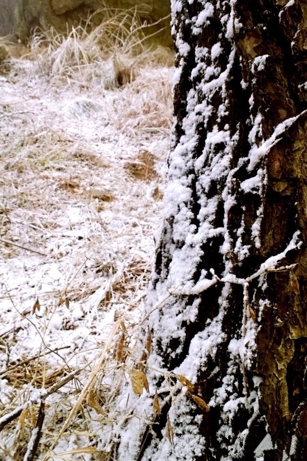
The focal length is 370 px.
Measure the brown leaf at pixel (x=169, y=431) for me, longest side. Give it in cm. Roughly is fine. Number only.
4
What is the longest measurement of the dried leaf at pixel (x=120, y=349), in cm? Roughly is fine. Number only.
5
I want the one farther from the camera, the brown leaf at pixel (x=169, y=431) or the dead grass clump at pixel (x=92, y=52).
dead grass clump
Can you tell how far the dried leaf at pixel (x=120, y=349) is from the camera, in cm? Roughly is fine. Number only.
61
